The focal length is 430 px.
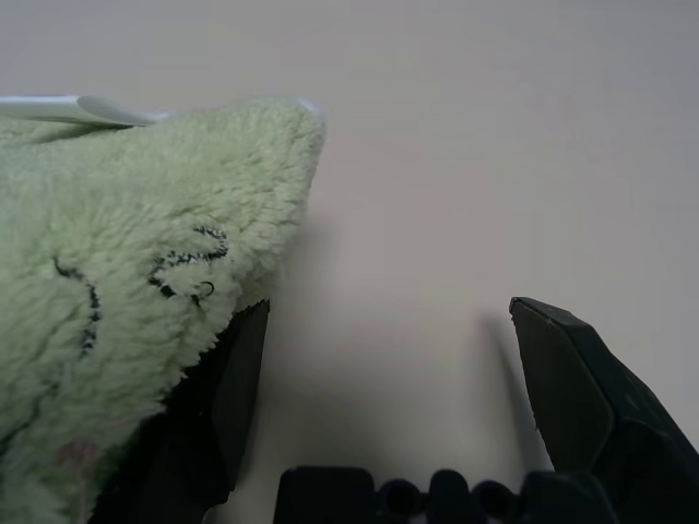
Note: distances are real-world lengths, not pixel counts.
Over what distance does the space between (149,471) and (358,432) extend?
70 millimetres

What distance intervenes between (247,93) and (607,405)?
19.0cm

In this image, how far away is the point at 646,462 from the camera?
7.1cm

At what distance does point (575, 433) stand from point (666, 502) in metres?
0.019

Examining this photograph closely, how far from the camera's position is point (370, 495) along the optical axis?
0.206 feet

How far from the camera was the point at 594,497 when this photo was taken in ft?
0.199

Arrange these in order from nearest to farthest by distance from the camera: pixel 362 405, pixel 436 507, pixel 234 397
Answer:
pixel 436 507
pixel 234 397
pixel 362 405

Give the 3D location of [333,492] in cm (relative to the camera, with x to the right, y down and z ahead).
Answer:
(-0.3, 3.3, 6.3)

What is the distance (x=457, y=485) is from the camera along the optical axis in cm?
6.5

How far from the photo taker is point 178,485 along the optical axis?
7.7cm

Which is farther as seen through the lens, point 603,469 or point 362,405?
point 362,405

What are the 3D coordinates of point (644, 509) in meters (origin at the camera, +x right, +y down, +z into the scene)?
(0.049, 0.041, 0.072)

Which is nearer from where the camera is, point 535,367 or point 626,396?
point 626,396

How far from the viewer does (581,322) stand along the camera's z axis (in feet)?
0.321

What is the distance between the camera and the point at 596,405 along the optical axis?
79 mm

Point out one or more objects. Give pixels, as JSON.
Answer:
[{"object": "towel", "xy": [130, 263]}]

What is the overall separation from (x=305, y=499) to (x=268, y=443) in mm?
66

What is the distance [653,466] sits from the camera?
0.070 m
